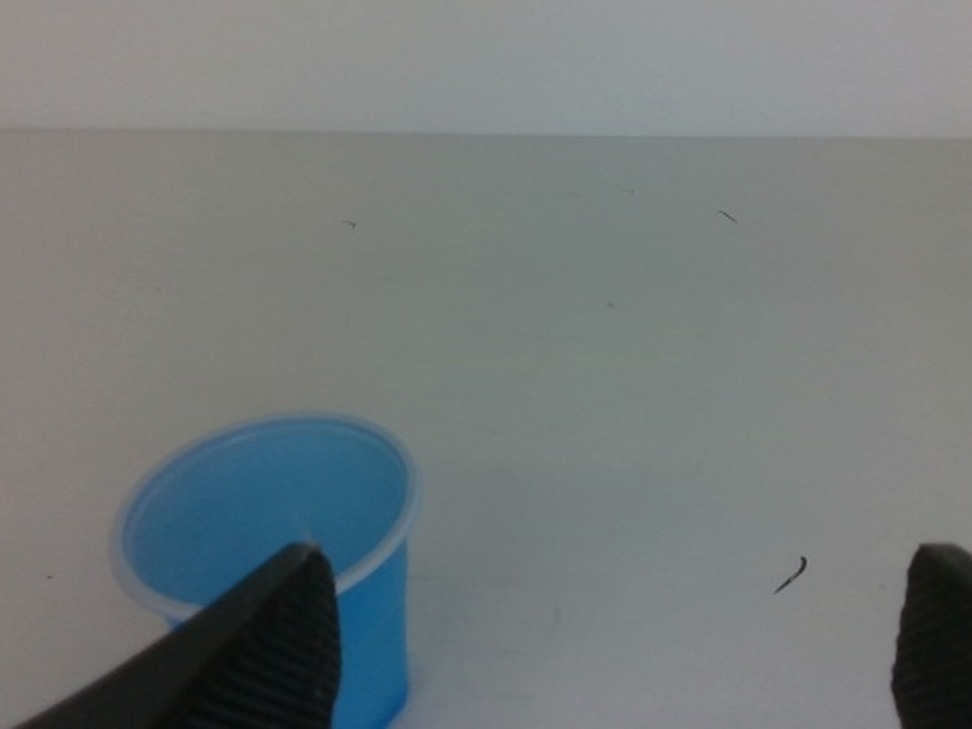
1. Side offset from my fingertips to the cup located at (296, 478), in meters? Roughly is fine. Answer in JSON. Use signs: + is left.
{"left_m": 0.08}
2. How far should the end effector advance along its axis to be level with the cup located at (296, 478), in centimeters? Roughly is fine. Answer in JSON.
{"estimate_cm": 13}
